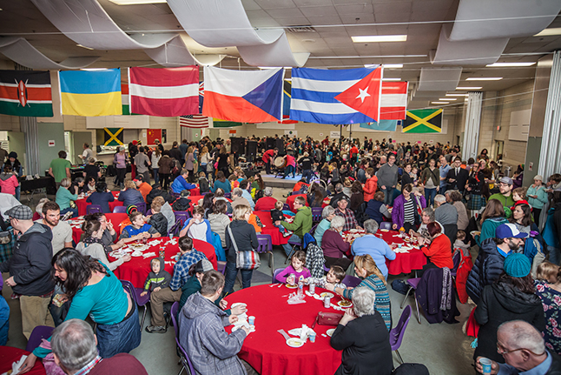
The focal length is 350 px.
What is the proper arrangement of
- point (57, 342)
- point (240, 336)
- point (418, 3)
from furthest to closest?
point (418, 3), point (240, 336), point (57, 342)

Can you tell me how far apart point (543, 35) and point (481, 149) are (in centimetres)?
1235

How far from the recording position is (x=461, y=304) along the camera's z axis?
5.34 meters

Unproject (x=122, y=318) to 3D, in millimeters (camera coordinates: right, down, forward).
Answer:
(-1451, 1192, 3199)

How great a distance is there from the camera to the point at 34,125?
490 inches

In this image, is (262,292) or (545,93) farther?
(545,93)

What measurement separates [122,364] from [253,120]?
5.34 metres

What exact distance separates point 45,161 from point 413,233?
13.1 metres

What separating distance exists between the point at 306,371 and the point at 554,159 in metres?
9.11

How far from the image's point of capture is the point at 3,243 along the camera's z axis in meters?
4.73

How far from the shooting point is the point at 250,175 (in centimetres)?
1374

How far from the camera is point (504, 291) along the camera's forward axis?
10.6 ft

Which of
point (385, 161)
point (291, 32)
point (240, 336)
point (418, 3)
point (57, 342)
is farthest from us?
point (385, 161)

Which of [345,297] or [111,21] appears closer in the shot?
[345,297]

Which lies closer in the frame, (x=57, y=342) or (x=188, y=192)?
(x=57, y=342)

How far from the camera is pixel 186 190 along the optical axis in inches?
322

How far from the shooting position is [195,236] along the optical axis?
507 centimetres

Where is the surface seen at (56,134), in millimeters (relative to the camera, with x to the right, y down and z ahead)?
(-8401, -1982, 13078)

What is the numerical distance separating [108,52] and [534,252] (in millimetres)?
11382

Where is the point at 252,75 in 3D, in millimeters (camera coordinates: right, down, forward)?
(-546, -2166, 6758)

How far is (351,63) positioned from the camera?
12148 millimetres

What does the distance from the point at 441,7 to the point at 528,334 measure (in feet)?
19.6

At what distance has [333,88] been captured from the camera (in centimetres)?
641
